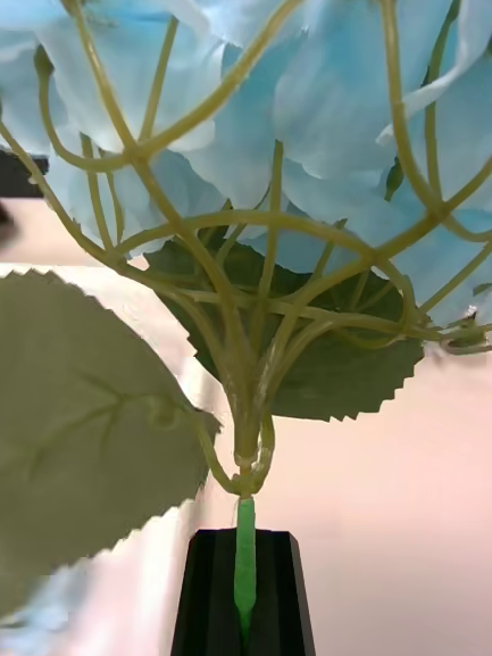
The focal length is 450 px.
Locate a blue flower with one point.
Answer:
(283,104)

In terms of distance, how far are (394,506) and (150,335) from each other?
258mm

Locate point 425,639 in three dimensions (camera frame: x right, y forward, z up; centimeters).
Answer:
(12.7, 31.5, -22.1)

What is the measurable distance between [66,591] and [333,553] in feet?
0.66

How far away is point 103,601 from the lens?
0.33 m

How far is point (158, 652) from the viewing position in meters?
0.31

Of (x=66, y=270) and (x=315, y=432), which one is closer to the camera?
(x=315, y=432)

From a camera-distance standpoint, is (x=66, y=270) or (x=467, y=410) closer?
(x=467, y=410)

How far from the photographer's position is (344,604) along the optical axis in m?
0.33

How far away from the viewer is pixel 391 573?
1.093 feet

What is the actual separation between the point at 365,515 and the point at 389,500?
0.02 metres

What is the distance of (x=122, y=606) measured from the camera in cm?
32.7

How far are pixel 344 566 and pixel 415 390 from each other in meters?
0.15

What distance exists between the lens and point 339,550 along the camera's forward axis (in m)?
0.34

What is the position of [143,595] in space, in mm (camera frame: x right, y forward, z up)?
(-75, 329, -197)

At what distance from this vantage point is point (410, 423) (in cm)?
37.9

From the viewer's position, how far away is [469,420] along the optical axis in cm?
37.8
